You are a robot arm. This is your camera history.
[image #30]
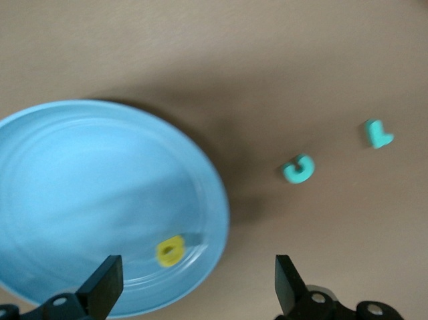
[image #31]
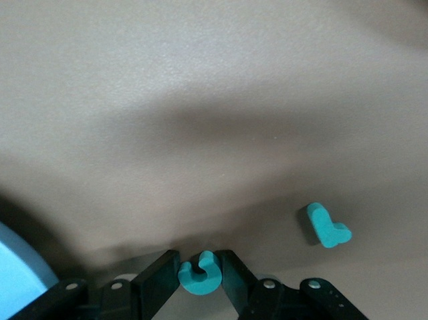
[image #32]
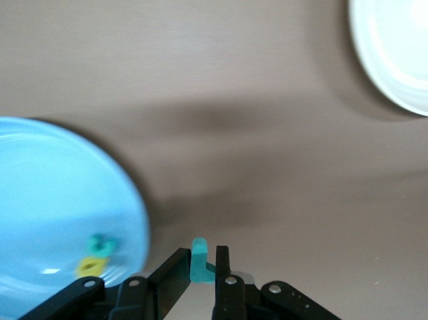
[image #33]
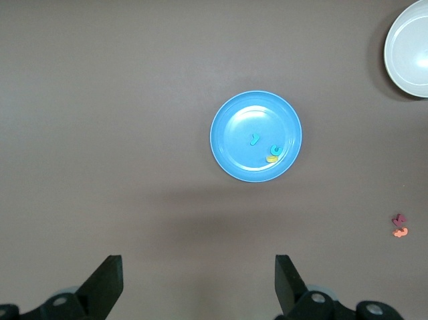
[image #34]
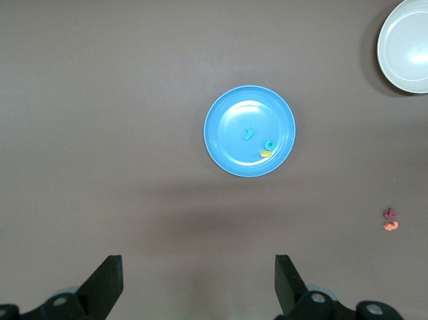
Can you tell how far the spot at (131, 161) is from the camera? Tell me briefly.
I'd estimate 0.590 m.
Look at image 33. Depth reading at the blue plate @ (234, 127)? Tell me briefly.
About 0.572 m.
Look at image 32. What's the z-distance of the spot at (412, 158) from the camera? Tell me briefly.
Its depth is about 0.254 m.
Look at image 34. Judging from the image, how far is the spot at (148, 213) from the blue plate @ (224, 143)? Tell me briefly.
About 0.241 m.
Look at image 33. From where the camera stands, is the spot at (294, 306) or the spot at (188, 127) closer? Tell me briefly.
The spot at (294, 306) is nearer.
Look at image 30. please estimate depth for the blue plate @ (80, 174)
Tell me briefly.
The blue plate @ (80, 174) sits about 0.203 m away.
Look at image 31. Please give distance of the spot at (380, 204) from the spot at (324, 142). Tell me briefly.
~0.049 m
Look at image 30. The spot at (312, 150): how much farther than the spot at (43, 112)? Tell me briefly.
About 0.056 m further away.
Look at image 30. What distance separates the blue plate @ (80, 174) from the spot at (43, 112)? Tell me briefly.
0.055 m or so.
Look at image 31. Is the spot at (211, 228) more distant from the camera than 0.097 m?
Yes.
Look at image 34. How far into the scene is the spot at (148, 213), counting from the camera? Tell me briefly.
Its depth is about 0.607 m.
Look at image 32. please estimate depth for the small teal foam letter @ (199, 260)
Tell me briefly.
The depth is 0.156 m.
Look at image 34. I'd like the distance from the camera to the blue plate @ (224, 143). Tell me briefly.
It's roughly 0.577 m from the lens.
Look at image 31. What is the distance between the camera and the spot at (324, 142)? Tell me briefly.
Depth: 0.136 m.
